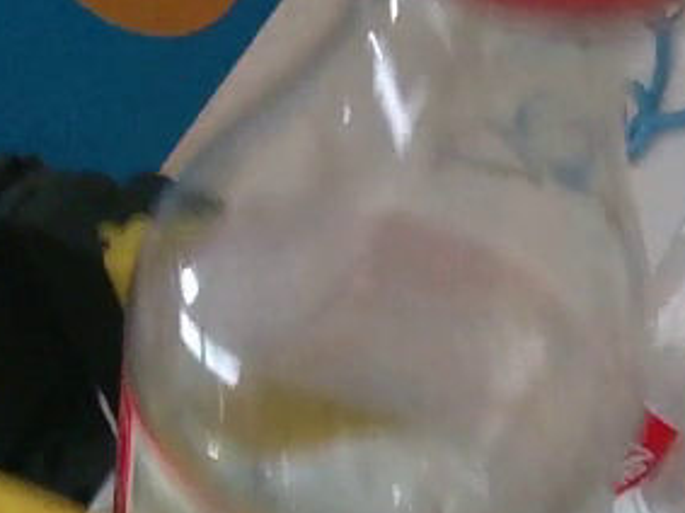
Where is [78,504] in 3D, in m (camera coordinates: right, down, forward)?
(-0.053, 0.050, 0.199)

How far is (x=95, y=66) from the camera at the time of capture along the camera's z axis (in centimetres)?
67.6

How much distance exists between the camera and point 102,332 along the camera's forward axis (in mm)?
190

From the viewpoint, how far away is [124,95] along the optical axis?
0.697m

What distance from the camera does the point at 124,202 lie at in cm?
18.2

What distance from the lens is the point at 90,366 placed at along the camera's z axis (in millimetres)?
200

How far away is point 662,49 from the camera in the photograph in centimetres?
60.9

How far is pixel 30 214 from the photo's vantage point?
180 mm

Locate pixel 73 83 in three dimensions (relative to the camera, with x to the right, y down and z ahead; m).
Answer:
(-0.187, -0.122, 0.677)

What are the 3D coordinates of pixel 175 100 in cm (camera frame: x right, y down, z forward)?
(-12.3, -11.6, 71.5)

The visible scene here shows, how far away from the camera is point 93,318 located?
0.188m

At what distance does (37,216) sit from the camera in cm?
17.9
